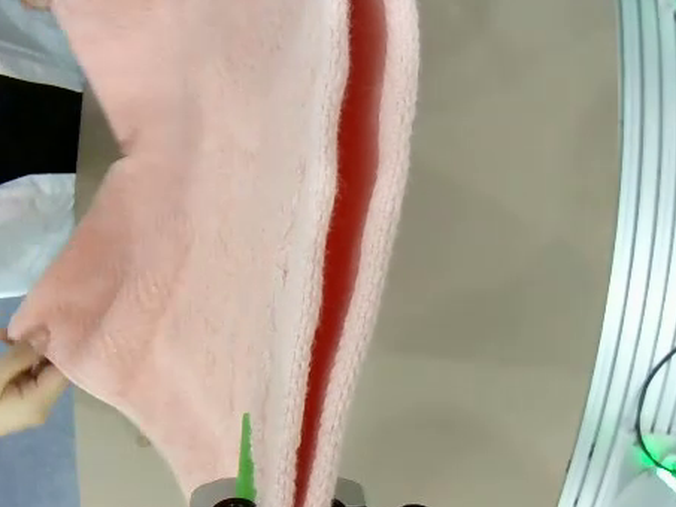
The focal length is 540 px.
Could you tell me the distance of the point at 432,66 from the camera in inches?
20.65

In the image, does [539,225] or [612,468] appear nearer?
[539,225]

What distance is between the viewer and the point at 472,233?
53.1cm

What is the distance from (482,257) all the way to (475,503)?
10.76 inches

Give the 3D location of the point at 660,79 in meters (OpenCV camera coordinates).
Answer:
(0.438, -0.240, 0.616)

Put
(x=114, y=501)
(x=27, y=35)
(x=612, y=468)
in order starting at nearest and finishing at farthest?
(x=27, y=35) < (x=114, y=501) < (x=612, y=468)

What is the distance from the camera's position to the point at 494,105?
51.9 cm

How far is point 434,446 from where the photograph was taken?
550 millimetres

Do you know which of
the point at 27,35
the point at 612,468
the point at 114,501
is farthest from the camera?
the point at 612,468

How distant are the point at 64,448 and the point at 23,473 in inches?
10.55

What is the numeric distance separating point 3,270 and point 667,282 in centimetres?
81.1

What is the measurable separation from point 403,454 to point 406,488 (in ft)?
0.141

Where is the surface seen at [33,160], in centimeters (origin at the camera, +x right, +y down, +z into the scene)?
(-31.8, -10.5, 50.4)

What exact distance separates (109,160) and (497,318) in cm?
45.5

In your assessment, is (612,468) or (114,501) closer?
(114,501)

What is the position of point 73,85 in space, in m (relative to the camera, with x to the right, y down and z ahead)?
(-0.301, -0.202, 0.558)

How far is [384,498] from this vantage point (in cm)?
56.0

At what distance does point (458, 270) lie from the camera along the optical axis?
535mm

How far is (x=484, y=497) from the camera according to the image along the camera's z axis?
0.547m

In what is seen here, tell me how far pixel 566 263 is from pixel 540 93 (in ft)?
0.569

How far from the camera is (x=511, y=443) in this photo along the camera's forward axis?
539 mm

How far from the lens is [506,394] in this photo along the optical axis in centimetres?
53.7

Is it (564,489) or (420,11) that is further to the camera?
(564,489)
